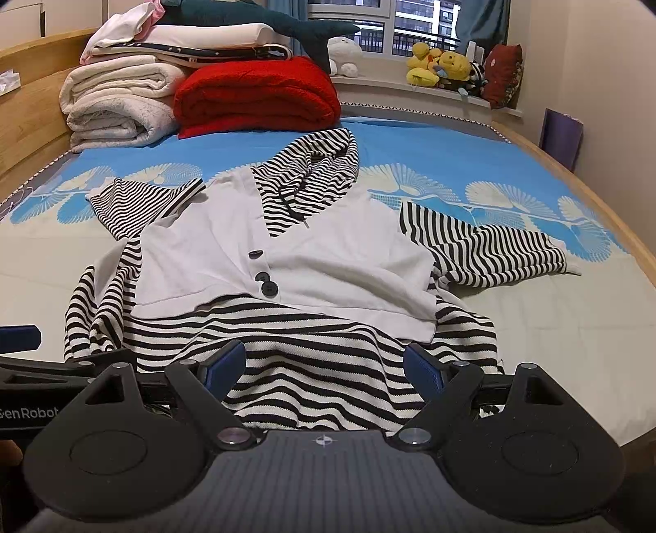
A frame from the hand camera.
Would point <435, 84> be more than 300 centimeters from the camera in this shot? Yes or no?
=> no
Could you tell me how far apart point <149, 388> and point <397, 228> really are?
=> approximately 44.2 centimeters
Estimate how far from the lens point <438, 446> is.
=> approximately 5.3 centimeters
Please determine how far apart point <291, 56> and point <135, 212> are.
=> approximately 77.5 centimeters
what depth is point <397, 228> at
=> approximately 47.1 centimeters
What's the spatial distance between point <438, 446> and point <435, 84>?
=> approximately 160.7 centimeters
If I'm looking through this camera, how far away is point <135, 212>?
=> approximately 53.7 centimeters
Determine whether point <149, 388> is positioned at a distance of less than 10 centimeters from the camera. Yes or no?
=> yes
